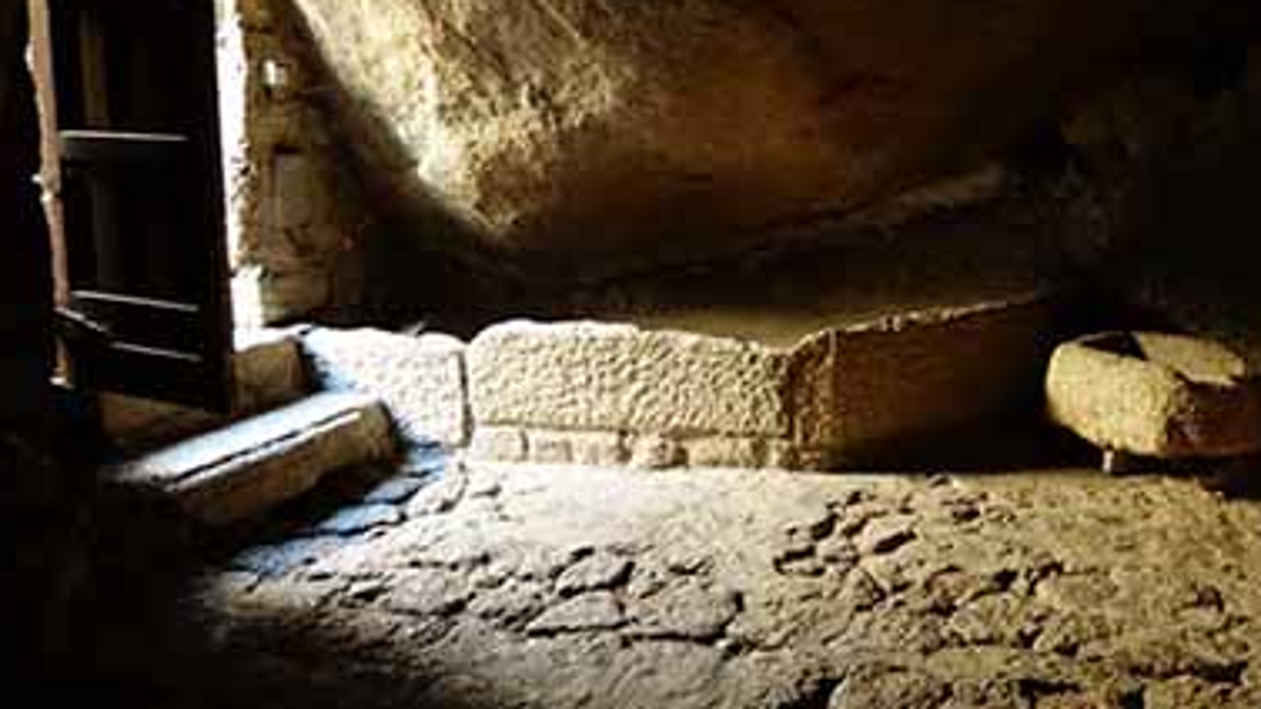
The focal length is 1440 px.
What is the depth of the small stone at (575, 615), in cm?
405.9
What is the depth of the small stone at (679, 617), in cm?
406.2
